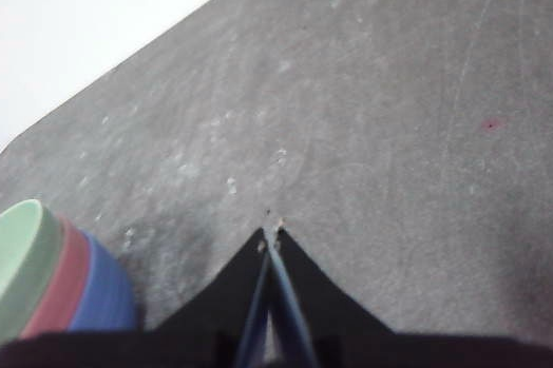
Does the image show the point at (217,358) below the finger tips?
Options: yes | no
yes
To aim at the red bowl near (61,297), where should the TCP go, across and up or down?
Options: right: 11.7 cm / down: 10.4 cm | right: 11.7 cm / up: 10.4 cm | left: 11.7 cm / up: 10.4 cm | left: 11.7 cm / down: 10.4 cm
left: 11.7 cm / down: 10.4 cm
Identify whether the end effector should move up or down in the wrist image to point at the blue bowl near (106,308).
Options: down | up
down
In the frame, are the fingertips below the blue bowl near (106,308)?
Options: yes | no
no
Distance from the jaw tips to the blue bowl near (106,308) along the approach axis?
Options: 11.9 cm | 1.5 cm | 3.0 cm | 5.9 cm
11.9 cm
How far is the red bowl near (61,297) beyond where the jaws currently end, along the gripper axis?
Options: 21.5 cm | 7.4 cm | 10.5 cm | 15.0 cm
10.5 cm
